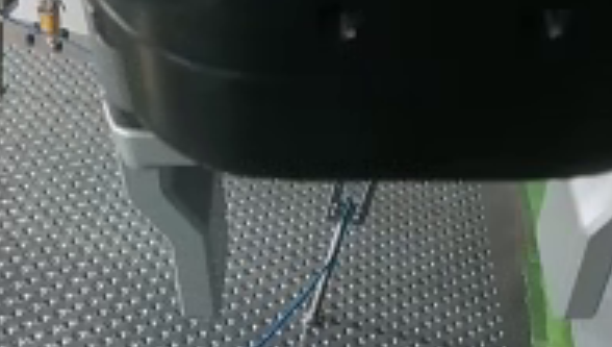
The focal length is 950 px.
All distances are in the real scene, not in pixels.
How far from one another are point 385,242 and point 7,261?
34.9 centimetres

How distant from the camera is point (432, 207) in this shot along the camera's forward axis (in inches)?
38.54

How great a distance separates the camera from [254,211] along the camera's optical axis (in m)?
0.903

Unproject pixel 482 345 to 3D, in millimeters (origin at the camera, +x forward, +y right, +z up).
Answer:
(816, 154, -149)

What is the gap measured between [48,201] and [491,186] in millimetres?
476

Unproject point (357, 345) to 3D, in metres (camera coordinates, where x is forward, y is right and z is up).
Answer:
(0.777, 0.043, -0.142)

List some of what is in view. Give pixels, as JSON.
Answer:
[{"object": "slim metal post", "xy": [323, 267]}]

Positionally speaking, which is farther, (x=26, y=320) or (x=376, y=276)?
(x=376, y=276)

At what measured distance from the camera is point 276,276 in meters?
0.828

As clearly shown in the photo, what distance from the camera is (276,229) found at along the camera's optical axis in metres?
0.886

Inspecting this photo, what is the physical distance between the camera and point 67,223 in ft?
2.697

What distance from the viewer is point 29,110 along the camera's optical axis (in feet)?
3.126

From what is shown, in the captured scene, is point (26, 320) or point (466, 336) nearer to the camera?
point (26, 320)

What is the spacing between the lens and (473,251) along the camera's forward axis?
0.931m

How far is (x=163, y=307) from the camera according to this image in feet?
2.499

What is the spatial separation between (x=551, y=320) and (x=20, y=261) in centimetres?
47.3

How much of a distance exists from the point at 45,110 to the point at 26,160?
92 mm
